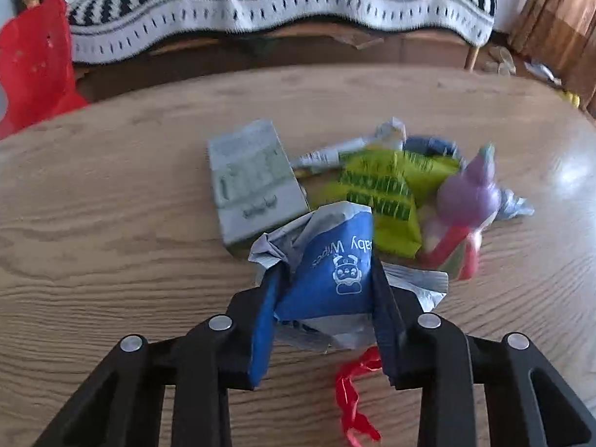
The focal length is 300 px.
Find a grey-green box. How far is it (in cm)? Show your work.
Location: (256, 181)
Edges: (213, 200), (291, 165)
Size in pixels = √((291 - 213)² + (200 - 165)²) = 85 px
True size ≈ 5.8 cm
Depth = focal length · true size / size in pixels = 300 · 5.8 / 85 = 20.5 cm
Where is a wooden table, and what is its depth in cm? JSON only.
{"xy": [75, 241], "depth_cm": 17.5}
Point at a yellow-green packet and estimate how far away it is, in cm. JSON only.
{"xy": [388, 192], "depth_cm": 16.8}
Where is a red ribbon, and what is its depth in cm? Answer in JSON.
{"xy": [354, 397], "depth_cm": 13.0}
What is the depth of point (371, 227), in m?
0.12
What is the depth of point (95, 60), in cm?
65.5
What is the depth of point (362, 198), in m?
0.17
